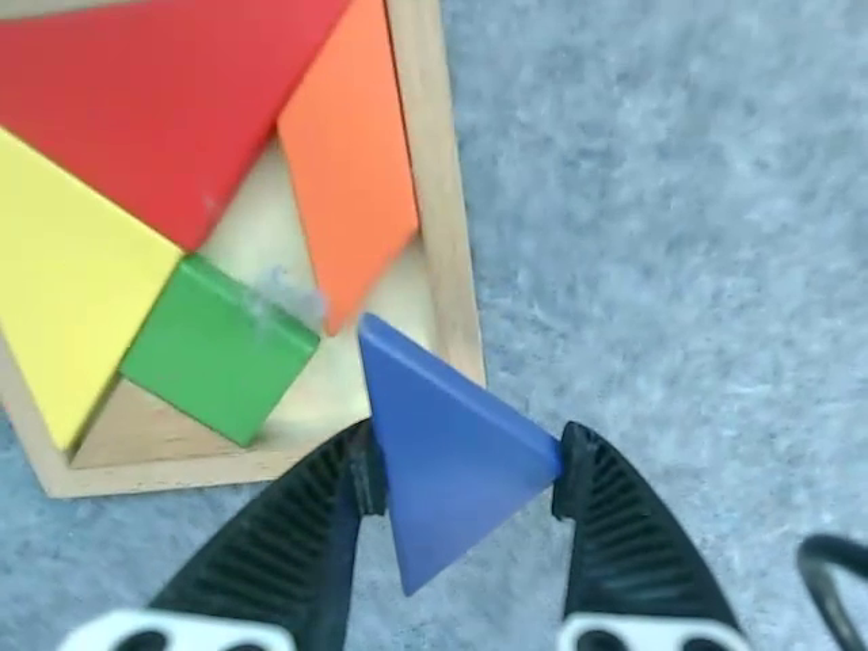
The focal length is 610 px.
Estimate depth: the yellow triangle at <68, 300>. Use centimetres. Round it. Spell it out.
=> fourteen centimetres
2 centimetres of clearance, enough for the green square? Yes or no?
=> no
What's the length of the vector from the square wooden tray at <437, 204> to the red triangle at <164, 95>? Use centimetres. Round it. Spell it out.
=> six centimetres
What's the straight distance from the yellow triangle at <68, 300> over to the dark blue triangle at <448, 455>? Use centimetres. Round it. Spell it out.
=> ten centimetres
